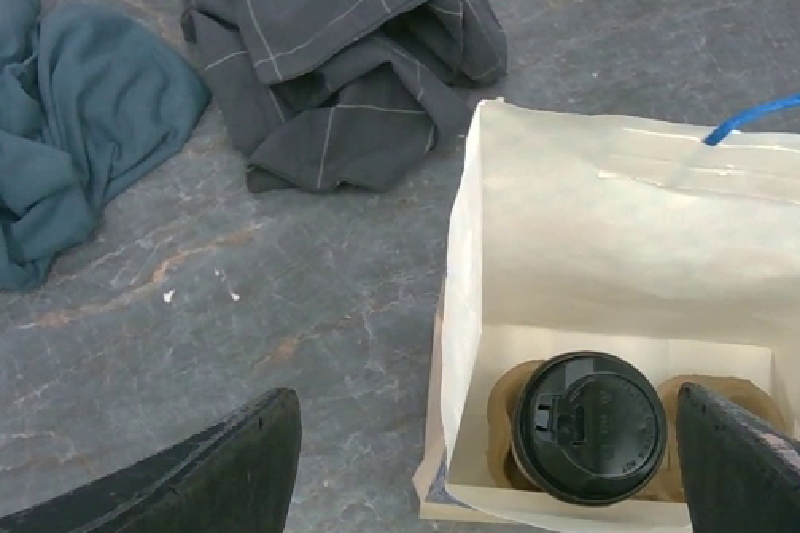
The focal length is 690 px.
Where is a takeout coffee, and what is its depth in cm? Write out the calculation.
Location: (589, 427)
Endpoints: (588, 352), (588, 505)
Apparent span = 505 - 352 = 153 px
Actual span: about 8.5 cm
Depth = focal length * actual span / apparent span = 690 * 8.5 / 153 = 38.3 cm
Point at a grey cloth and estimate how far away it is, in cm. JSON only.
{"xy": [317, 45], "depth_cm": 51.7}
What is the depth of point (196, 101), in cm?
56.0
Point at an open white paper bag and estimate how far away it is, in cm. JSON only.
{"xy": [764, 268], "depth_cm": 39.6}
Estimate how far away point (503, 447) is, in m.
0.447
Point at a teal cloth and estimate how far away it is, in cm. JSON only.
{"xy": [16, 124], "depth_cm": 46.6}
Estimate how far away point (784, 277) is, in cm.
40.0
